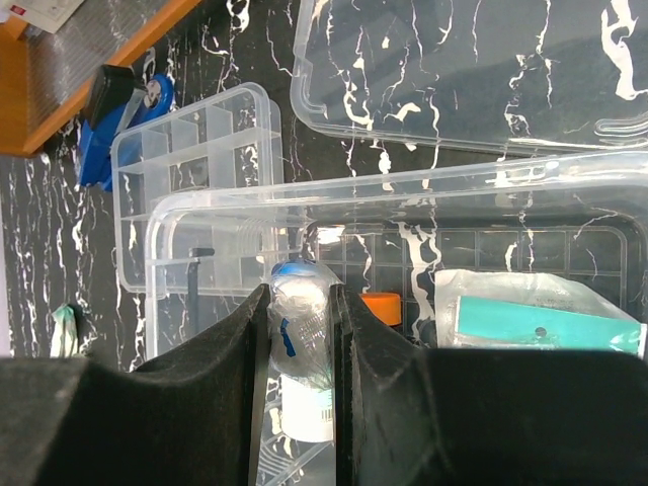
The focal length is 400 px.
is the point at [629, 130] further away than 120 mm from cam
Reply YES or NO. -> YES
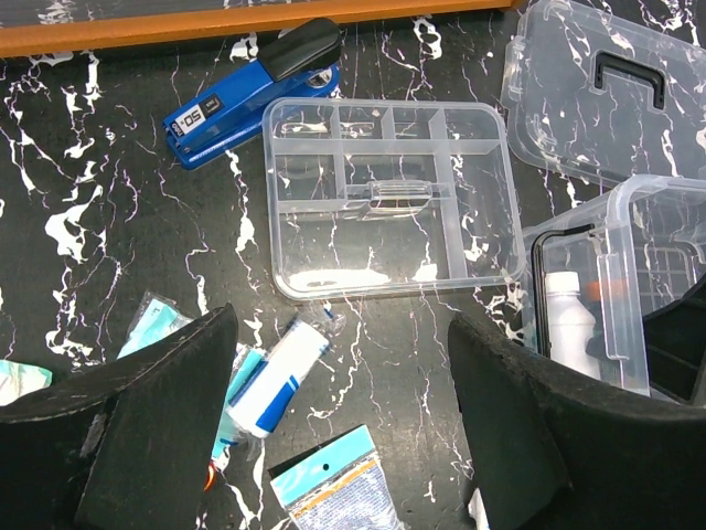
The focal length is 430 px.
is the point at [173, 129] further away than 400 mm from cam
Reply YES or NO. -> NO
